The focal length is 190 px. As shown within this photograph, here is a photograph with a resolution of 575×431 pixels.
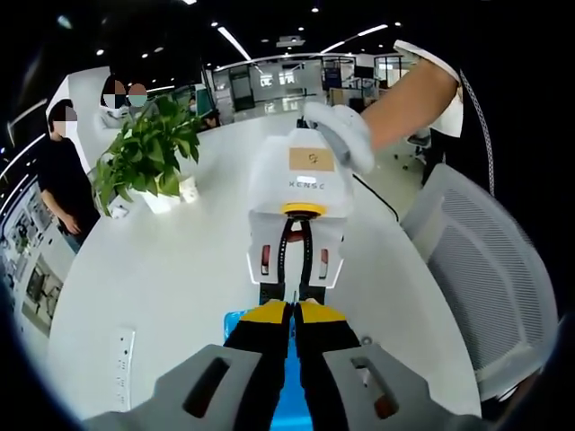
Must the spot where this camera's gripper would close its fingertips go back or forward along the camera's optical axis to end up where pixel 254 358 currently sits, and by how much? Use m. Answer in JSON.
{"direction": "back", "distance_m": 0.066}

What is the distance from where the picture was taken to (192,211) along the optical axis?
0.494 meters

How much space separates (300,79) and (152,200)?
5.164 metres

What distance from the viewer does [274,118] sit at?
4.422 ft

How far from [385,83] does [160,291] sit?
18.530ft

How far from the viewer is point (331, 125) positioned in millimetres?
109

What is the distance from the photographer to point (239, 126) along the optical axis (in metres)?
1.300

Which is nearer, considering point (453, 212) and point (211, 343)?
point (211, 343)

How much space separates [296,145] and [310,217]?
0.047 meters

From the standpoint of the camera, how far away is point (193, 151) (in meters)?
0.503

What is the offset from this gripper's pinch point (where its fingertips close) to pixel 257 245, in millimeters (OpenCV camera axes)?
(-33, -33, 48)

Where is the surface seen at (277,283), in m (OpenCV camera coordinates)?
(-0.012, 0.058, 0.158)

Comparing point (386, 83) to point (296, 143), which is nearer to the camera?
point (296, 143)

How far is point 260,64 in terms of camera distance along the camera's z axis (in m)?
3.863

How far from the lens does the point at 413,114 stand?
196 mm

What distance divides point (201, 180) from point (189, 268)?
40.3 cm

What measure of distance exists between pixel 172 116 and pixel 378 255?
1.986 ft

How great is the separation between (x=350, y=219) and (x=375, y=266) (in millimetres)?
126

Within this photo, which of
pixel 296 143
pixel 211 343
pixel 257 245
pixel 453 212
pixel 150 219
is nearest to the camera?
pixel 296 143

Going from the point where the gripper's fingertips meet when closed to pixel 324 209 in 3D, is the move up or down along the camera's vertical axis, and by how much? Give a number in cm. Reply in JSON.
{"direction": "up", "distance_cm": 6.3}

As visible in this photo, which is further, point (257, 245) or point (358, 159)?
point (257, 245)

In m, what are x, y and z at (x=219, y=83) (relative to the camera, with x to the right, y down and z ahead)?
(-1.988, -3.727, 4.076)

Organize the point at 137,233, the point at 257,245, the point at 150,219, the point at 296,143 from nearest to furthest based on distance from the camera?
1. the point at 296,143
2. the point at 257,245
3. the point at 137,233
4. the point at 150,219

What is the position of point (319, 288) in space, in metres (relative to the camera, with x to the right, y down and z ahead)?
(0.025, 0.064, 0.157)

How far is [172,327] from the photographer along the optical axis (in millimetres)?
241

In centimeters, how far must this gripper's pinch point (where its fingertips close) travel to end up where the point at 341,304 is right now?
17.8

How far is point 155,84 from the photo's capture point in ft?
10.525
